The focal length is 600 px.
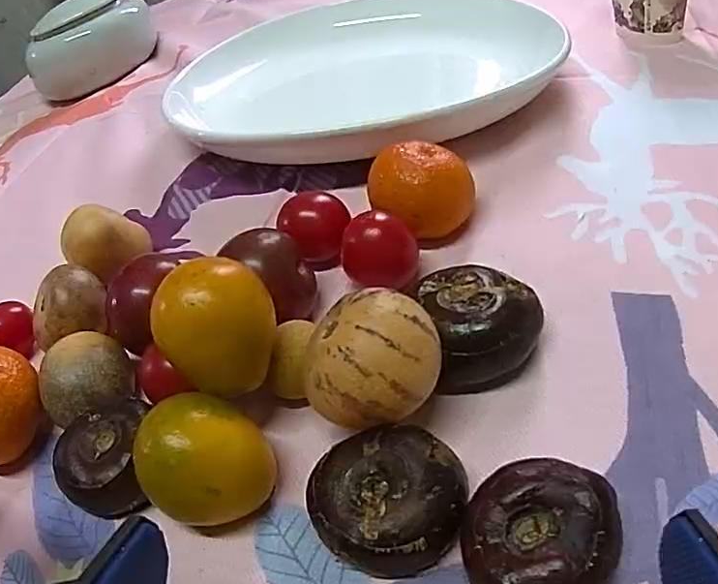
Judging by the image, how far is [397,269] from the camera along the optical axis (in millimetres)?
219

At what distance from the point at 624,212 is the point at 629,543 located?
0.148 metres

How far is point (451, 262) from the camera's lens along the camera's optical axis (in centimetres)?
23.5

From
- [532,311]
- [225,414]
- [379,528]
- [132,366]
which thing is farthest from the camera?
[132,366]

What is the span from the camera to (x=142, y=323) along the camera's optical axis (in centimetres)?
21.1

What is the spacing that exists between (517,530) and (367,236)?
0.121m

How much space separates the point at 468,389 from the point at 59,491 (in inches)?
5.95

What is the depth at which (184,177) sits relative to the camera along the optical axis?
0.328m

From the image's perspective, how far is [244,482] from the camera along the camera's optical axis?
0.154 metres

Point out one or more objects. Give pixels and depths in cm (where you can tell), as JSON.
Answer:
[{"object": "empty white oval plate", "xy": [231, 128]}, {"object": "striped melon", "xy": [373, 357], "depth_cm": 15.3}]

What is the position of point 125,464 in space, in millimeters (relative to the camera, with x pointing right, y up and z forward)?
(-73, -51, 169)

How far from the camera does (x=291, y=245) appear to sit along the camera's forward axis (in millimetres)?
215

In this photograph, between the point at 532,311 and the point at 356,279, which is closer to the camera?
the point at 532,311

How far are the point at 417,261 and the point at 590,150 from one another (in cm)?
12.1

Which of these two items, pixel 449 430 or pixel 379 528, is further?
pixel 449 430

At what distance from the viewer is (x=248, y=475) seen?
0.156m

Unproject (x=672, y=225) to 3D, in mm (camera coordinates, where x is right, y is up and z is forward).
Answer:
(129, 30, 223)

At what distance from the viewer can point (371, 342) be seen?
15.5 cm
